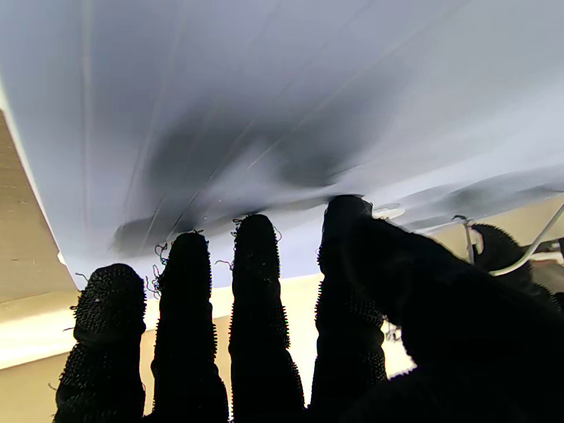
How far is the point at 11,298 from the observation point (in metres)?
0.371

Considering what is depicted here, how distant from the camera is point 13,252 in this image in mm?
197

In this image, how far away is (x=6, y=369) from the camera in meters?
0.364

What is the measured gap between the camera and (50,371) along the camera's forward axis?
379 mm

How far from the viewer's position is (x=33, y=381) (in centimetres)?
37.0

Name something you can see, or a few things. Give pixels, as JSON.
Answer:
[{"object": "small round button", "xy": [389, 210]}]

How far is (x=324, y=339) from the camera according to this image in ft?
0.375
